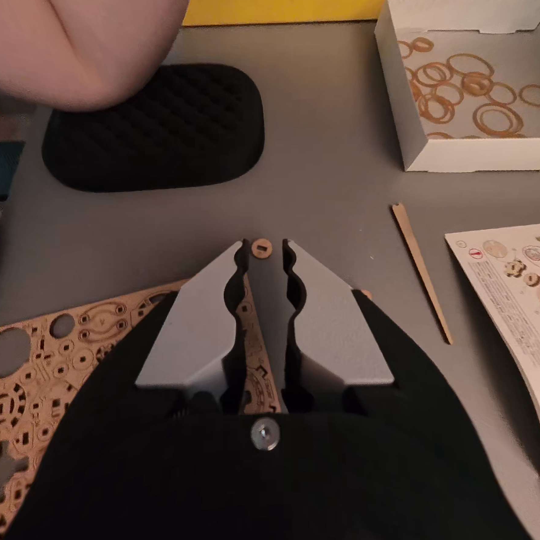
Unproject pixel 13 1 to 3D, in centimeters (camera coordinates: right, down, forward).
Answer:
(-13.7, -14.3, 12.6)

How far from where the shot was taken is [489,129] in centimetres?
21.4

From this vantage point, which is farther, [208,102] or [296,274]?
[208,102]

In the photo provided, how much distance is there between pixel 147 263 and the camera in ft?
0.593

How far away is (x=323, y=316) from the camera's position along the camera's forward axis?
0.084 meters

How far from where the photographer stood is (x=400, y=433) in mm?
55

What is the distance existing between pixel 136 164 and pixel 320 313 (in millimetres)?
186

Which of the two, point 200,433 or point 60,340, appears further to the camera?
point 60,340

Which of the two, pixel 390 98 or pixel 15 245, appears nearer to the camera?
pixel 15 245

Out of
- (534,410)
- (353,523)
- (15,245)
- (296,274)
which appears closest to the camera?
(353,523)

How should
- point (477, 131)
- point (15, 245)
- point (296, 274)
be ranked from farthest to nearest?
point (477, 131)
point (15, 245)
point (296, 274)

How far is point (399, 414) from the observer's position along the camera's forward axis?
5.8cm

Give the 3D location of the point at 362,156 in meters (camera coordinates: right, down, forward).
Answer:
(0.080, -0.098, 0.209)

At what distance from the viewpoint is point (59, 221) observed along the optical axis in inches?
7.55

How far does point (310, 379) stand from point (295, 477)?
0.028m

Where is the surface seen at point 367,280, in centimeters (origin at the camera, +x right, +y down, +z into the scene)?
(6.9, 0.7, 17.5)

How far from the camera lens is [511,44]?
24.8cm

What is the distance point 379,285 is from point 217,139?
0.168 metres

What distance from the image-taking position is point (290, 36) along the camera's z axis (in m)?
0.259

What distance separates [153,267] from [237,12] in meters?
0.285

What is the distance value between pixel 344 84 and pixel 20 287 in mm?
325

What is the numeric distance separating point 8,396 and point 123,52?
0.232 metres

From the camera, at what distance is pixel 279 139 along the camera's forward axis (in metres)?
0.216
